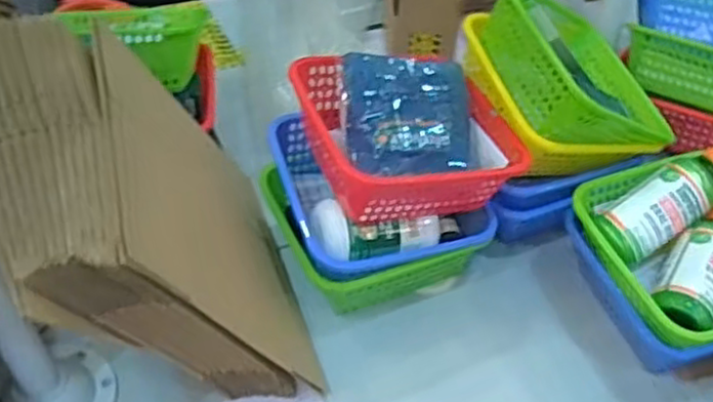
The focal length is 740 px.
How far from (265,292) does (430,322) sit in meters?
0.19

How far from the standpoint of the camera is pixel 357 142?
80.5cm

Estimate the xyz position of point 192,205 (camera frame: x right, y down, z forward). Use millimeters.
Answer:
(-154, 4, 719)

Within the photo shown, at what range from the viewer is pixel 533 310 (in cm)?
85.6

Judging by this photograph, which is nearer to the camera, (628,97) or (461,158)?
(461,158)

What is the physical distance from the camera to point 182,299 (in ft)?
1.98

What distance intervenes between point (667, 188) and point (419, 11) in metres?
0.49

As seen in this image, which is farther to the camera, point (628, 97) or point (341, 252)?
point (628, 97)

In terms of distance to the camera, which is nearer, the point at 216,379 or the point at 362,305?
the point at 216,379

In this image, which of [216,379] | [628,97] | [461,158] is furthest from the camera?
[628,97]

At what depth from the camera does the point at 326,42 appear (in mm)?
1138

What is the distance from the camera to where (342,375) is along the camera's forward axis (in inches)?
31.31

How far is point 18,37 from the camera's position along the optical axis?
73.9 centimetres

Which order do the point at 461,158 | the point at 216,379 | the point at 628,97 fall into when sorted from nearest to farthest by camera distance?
the point at 216,379, the point at 461,158, the point at 628,97

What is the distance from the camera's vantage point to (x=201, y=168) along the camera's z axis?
0.80 m

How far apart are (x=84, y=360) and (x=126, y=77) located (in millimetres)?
298

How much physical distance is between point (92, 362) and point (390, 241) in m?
0.33

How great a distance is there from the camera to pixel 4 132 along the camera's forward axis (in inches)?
24.99

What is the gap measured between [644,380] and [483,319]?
0.607 ft

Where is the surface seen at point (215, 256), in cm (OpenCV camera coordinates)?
(-13.1, 5.2, 71.4)

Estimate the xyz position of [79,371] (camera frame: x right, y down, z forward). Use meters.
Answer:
(-0.280, 0.173, 0.787)

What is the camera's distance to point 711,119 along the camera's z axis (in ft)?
3.17

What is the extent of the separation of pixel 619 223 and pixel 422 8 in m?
0.49
